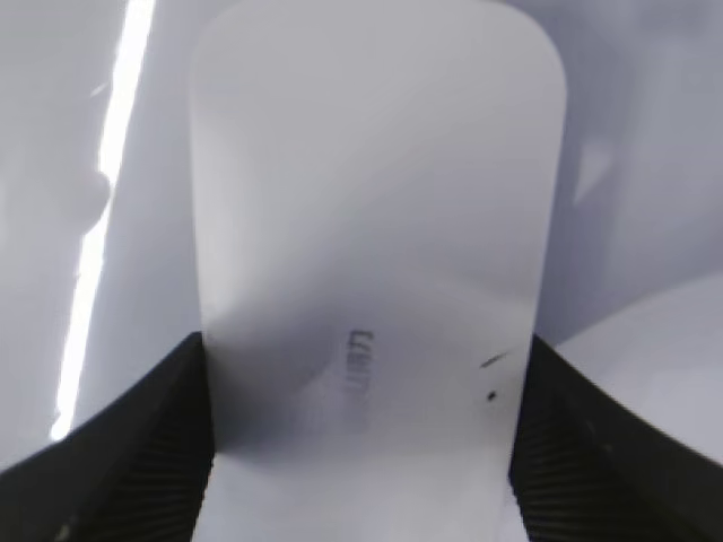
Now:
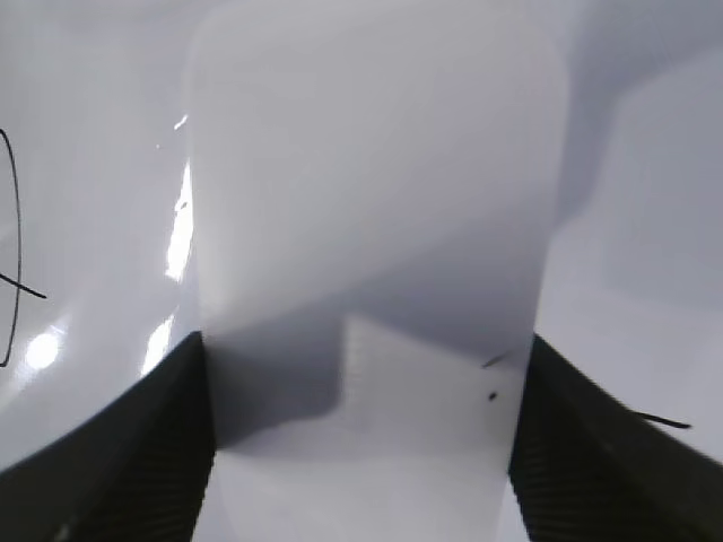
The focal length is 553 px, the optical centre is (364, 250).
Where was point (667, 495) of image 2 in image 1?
on the gripper
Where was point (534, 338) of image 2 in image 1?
on the gripper
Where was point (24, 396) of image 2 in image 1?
out of view
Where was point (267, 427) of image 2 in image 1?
moved
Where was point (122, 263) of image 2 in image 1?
out of view
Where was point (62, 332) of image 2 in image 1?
out of view
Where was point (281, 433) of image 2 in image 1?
moved
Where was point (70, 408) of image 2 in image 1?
out of view
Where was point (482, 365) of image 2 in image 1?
moved
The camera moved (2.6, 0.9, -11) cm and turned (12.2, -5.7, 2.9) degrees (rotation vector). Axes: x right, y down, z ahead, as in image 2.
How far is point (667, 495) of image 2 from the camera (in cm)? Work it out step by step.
Match in image 1: it moves with the camera, so can't triangulate
Depth by eye ~ 6.4 cm
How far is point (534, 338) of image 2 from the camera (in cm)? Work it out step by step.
Match in image 1: it moves with the camera, so can't triangulate
Depth by eye ~ 11.1 cm
